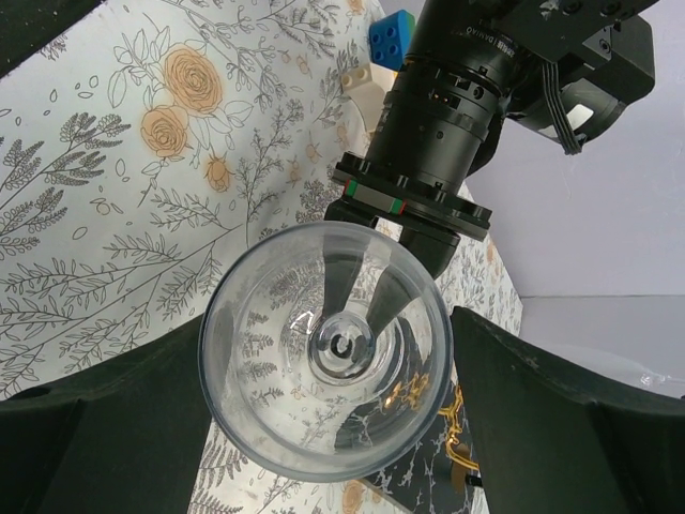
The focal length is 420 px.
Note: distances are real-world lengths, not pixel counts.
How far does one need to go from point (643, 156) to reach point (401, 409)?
1.785ft

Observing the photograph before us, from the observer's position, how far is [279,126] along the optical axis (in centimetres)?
30.4

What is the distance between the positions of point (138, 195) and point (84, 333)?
7.4 centimetres

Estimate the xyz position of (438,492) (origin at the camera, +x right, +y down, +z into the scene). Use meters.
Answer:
(0.097, 0.234, 0.424)

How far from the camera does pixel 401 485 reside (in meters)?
0.370

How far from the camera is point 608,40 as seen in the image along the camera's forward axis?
0.195 metres

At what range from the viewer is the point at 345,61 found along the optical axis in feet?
1.223

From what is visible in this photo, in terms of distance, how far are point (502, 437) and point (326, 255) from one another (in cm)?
6.6

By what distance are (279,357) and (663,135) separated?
1.807 ft

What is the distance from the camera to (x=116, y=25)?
8.46 inches

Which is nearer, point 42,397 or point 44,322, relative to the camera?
point 42,397

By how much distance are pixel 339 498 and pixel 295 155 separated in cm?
27.1

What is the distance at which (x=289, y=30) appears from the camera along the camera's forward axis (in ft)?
1.044

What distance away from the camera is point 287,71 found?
313 mm

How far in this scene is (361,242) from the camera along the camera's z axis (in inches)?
4.94

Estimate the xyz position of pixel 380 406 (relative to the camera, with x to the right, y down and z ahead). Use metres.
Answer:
(0.011, 0.042, 0.122)

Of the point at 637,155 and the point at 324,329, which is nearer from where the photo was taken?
the point at 324,329

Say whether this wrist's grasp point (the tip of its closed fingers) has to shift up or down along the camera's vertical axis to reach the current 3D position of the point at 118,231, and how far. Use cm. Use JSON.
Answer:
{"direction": "up", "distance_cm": 3.4}

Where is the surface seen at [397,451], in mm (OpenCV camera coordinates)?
(15, 52, 115)

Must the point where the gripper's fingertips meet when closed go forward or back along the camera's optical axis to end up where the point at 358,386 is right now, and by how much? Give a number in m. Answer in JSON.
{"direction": "back", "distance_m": 0.025}

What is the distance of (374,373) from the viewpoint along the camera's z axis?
4.93 inches

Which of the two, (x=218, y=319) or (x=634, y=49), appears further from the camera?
(x=634, y=49)

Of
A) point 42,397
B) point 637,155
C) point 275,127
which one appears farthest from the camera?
point 637,155

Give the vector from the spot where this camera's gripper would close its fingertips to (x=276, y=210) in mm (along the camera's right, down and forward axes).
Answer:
(-45, -55, 148)

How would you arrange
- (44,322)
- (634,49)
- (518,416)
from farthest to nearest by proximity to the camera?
(634,49) > (44,322) > (518,416)

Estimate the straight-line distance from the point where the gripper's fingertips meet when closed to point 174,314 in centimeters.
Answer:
12.4

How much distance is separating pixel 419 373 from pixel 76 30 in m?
0.222
